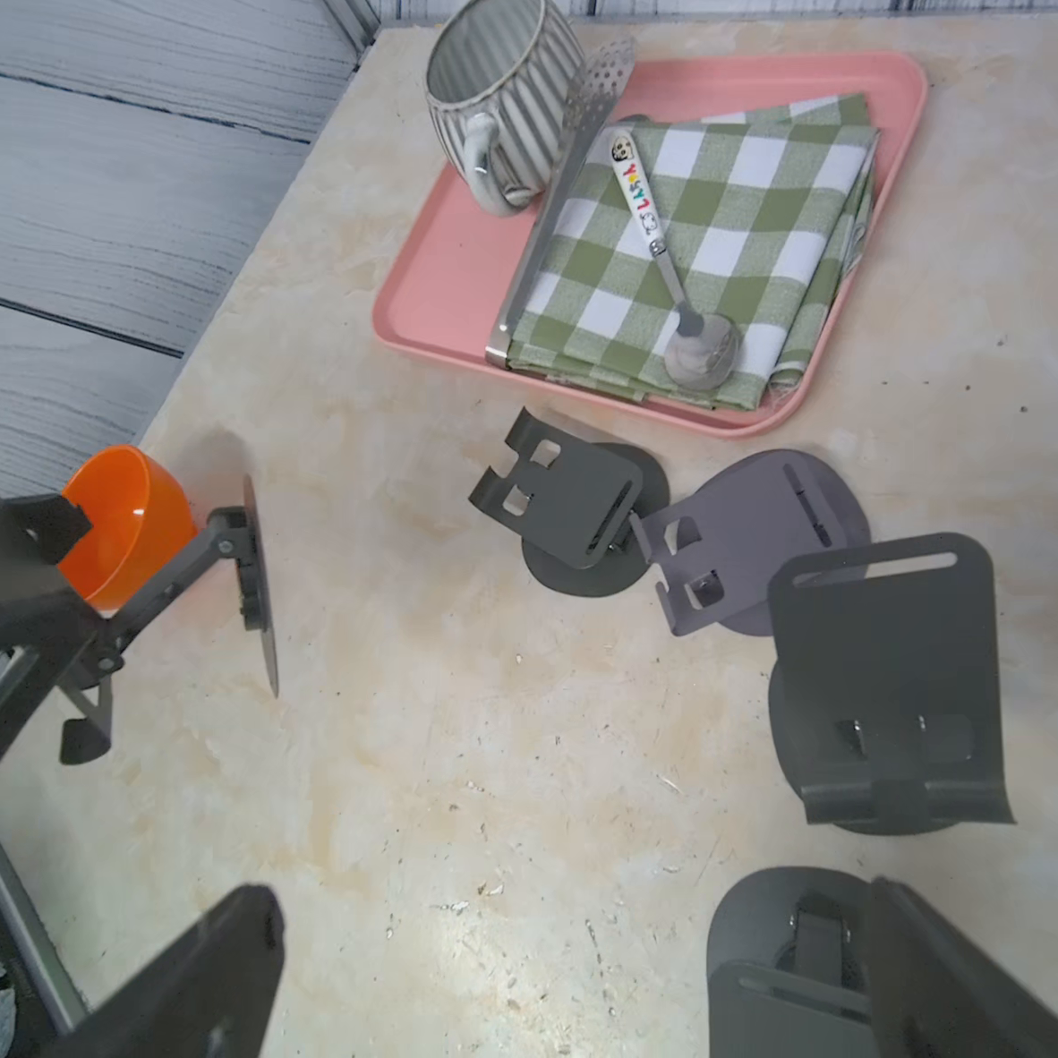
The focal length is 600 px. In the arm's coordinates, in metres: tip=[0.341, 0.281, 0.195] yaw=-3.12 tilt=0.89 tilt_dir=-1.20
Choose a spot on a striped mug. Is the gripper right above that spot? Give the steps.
Striped mug: pixel (491, 108)
Going straight down, the gripper lands at: (747, 835)
Offset right in the picture ≈ -0.096 m
Offset up in the picture ≈ 0.350 m
Picture right, in the arm's axes = (cos(yaw), sin(yaw)) = (cos(-3.12), sin(-3.12)) = (-1.000, -0.022)
Picture up, in the arm's axes = (-sin(yaw), cos(yaw)) = (0.022, -1.000)
Move = offset right × picture right + offset up × picture up = -0.096 × (-1.000, -0.022) + 0.350 × (0.022, -1.000) = (0.104, -0.348) m
Target = tip + move = (0.341, 0.281) + (0.104, -0.348) = (0.445, -0.067) m
Length of the move = √(0.104² + (-0.348)²) = 0.363 m
Lined up (within 0.02 m)? 0.363 ≥ 0.02, so no
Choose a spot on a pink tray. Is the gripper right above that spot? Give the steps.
Pink tray: pixel (444, 291)
Going straight down, the gripper lands at: (747, 835)
Offset right in the picture ≈ -0.177 m
Offset up in the picture ≈ 0.321 m
Picture right, in the arm's axes = (cos(yaw), sin(yaw)) = (cos(-3.12), sin(-3.12)) = (-1.000, -0.022)
Picture up, in the arm's axes = (-sin(yaw), cos(yaw)) = (0.022, -1.000)
Move = offset right × picture right + offset up × picture up = -0.177 × (-1.000, -0.022) + 0.321 × (0.022, -1.000) = (0.184, -0.317) m
Target = tip + move = (0.341, 0.281) + (0.184, -0.317) = (0.525, -0.036) m
Length of the move = √(0.184² + (-0.317)²) = 0.367 m
Lined up (within 0.02 m)? 0.367 ≥ 0.02, so no
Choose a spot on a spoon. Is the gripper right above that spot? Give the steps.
Spoon: pixel (701, 354)
Going straight down, the gripper lands at: (747, 835)
Offset right in the picture ≈ 0.000 m
Offset up in the picture ≈ 0.205 m
Picture right, in the arm's axes = (cos(yaw), sin(yaw)) = (cos(-3.12), sin(-3.12)) = (-1.000, -0.022)
Picture up, in the arm's axes = (-sin(yaw), cos(yaw)) = (0.022, -1.000)
Move = offset right × picture right + offset up × picture up = 0.000 × (-1.000, -0.022) + 0.205 × (0.022, -1.000) = (0.005, -0.205) m
Target = tip + move = (0.341, 0.281) + (0.005, -0.205) = (0.346, 0.076) m
Length of the move = √(0.005² + (-0.205)²) = 0.205 m
Lined up (within 0.02 m)? 0.205 ≥ 0.02, so no
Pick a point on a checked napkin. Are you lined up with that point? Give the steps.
Checked napkin: pixel (760, 179)
Going straight down, the gripper lands at: (747, 835)
Offset right in the picture ≈ 0.038 m
Offset up in the picture ≈ 0.306 m
Picture right, in the arm's axes = (cos(yaw), sin(yaw)) = (cos(-3.12), sin(-3.12)) = (-1.000, -0.022)
Picture up, in the arm's axes = (-sin(yaw), cos(yaw)) = (0.022, -1.000)
Move = offset right × picture right + offset up × picture up = 0.038 × (-1.000, -0.022) + 0.306 × (0.022, -1.000) = (-0.031, -0.307) m
Target = tip + move = (0.341, 0.281) + (-0.031, -0.307) = (0.310, -0.026) m
Length of the move = √((-0.031)² + (-0.307)²) = 0.309 m
Lined up (within 0.02 m)? 0.309 ≥ 0.02, so no
